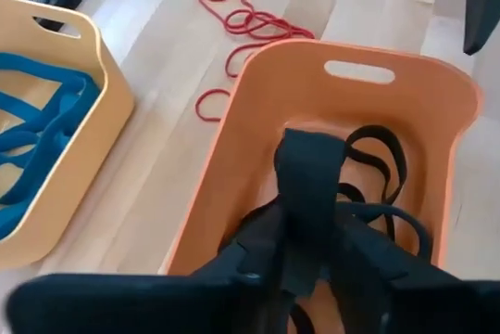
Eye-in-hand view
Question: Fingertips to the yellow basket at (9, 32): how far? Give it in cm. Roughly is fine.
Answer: The gap between the jaw tips and the yellow basket is about 32 cm.

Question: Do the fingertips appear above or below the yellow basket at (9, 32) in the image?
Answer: The fingertips appear below the yellow basket at (9, 32) in the image.

